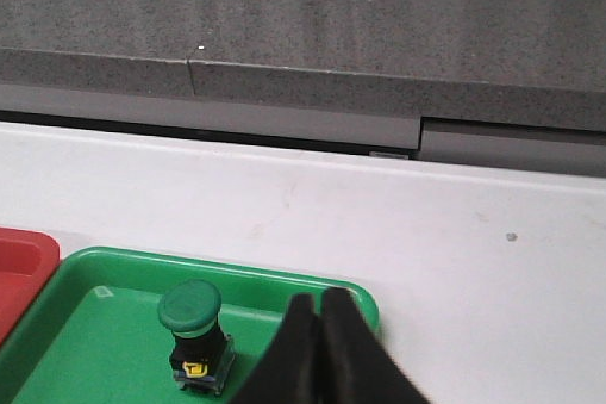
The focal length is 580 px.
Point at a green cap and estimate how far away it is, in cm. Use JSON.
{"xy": [189, 308], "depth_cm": 35.6}
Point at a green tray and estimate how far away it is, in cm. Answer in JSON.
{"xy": [77, 397], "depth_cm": 39.9}
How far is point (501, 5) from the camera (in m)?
0.627
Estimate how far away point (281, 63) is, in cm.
55.1
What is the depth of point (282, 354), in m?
0.088
